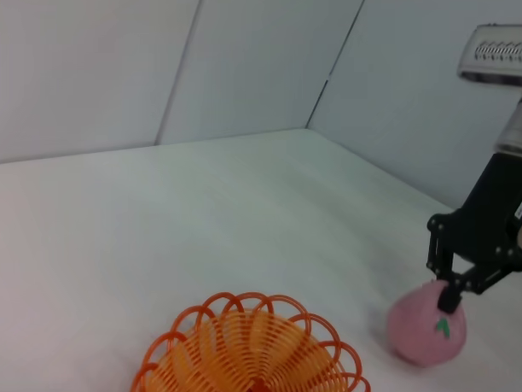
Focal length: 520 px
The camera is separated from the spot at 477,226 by 40.7cm.
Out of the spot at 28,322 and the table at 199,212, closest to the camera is the spot at 28,322.
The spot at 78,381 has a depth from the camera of 32.6cm.
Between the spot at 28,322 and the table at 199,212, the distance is 23.5cm.
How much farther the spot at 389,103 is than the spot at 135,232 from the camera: 42.4cm.
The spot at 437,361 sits 43.7cm from the camera.
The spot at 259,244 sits 54.4cm from the camera.
